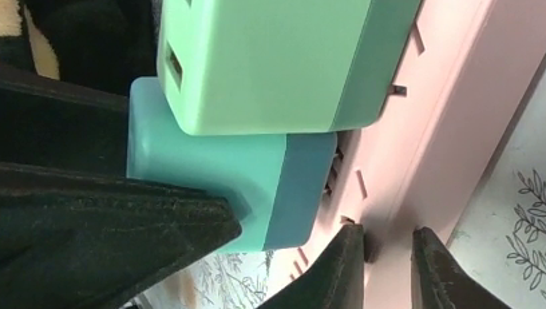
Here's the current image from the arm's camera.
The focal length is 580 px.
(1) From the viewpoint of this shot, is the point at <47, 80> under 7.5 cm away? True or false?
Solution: false
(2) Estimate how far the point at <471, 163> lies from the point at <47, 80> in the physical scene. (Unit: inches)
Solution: 4.1 in
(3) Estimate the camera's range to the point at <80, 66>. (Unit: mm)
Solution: 357 mm
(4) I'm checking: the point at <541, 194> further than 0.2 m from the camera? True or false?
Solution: false
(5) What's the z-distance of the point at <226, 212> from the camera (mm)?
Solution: 138 mm
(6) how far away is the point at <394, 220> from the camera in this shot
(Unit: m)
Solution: 0.133 m
